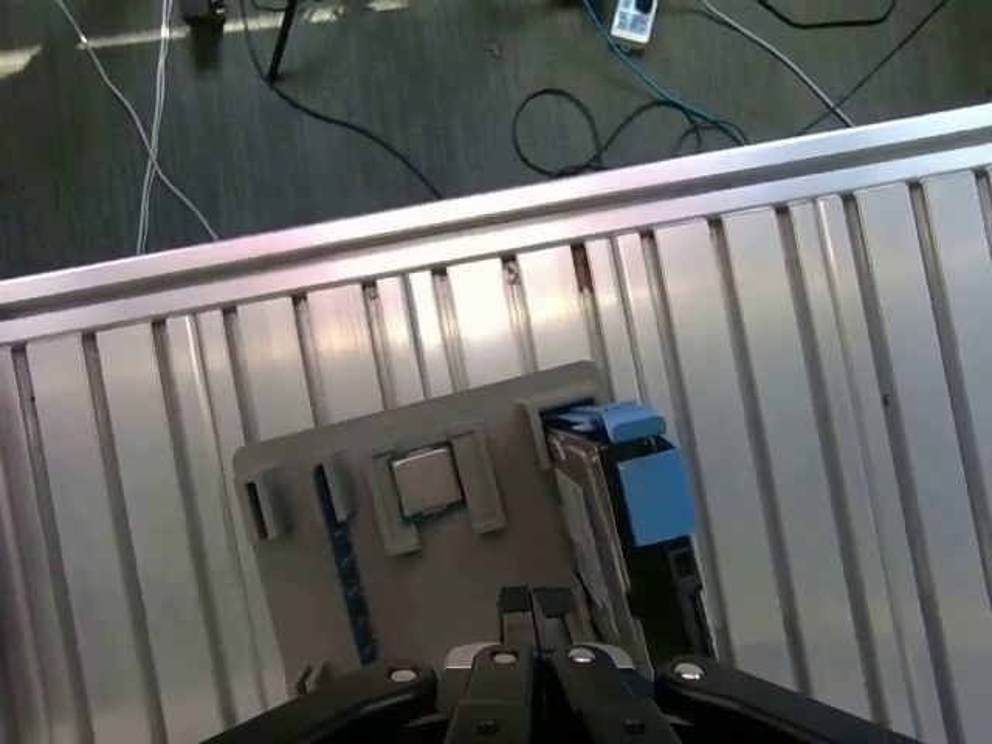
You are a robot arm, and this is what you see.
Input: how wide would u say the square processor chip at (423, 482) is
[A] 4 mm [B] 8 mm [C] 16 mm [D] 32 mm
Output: D
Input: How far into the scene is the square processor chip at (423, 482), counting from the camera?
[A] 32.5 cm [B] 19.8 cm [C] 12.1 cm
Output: A
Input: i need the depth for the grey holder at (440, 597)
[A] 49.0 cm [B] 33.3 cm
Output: B
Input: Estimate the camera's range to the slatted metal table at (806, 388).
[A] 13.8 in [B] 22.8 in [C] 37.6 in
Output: A
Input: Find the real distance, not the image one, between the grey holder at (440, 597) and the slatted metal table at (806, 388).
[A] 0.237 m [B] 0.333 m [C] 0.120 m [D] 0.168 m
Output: A
